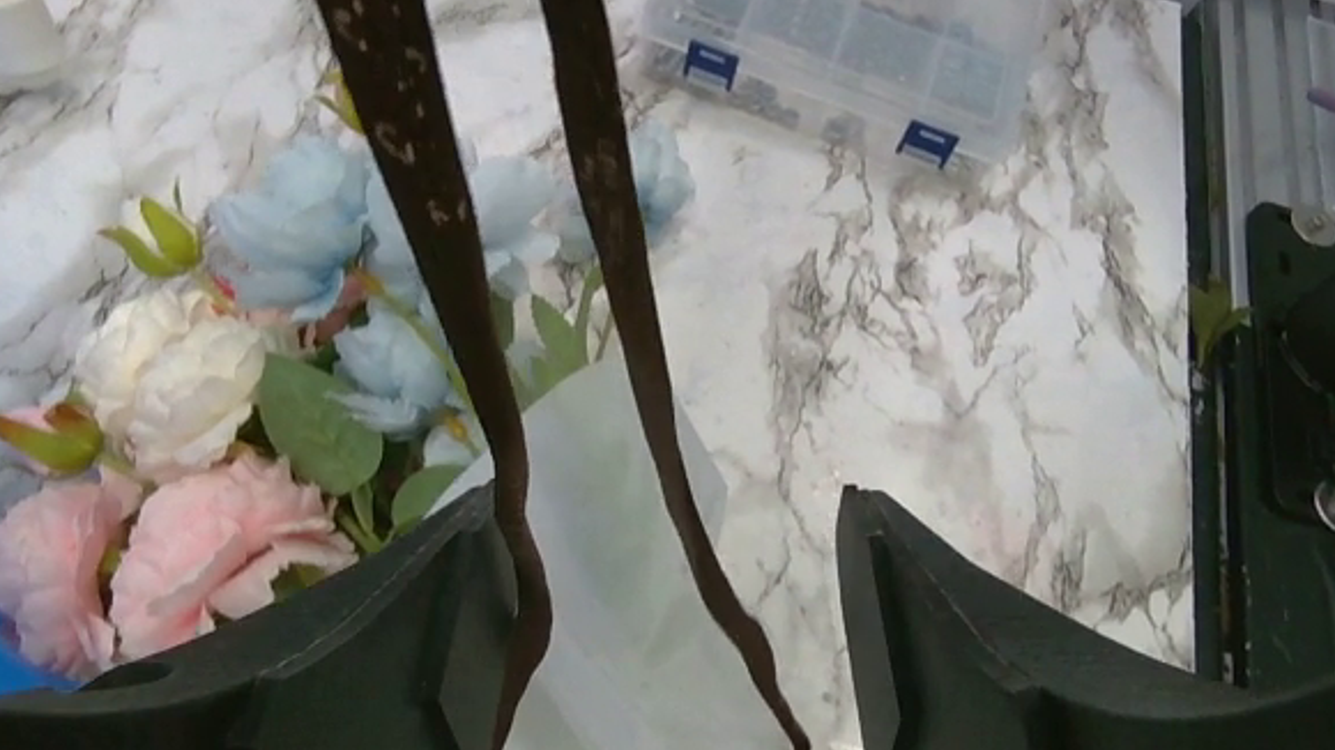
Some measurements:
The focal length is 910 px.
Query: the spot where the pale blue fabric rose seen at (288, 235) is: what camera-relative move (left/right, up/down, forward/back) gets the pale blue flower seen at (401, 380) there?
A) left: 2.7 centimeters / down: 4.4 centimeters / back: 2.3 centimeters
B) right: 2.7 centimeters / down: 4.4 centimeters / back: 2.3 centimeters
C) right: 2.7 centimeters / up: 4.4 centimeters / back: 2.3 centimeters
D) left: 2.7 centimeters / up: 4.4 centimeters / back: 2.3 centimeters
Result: D
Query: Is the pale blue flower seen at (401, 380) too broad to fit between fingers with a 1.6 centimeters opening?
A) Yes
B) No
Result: A
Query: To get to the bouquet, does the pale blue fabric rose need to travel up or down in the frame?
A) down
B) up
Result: A
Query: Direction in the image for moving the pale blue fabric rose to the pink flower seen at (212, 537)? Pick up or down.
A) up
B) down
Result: B
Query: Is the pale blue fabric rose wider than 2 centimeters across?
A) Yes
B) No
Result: A
